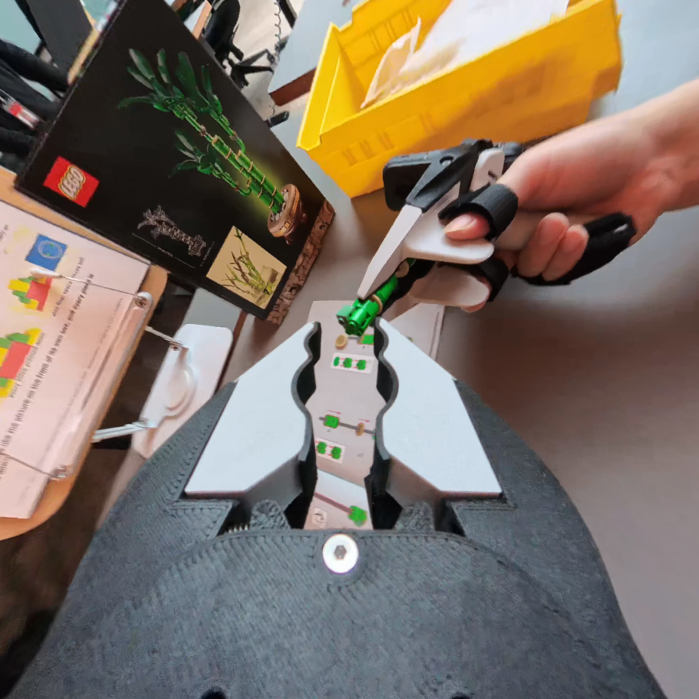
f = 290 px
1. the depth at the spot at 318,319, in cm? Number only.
37.8
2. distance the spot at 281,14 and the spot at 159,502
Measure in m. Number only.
4.334
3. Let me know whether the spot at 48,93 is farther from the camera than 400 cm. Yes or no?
No.
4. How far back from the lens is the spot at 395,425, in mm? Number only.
79
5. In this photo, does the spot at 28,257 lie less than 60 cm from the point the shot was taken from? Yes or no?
Yes.
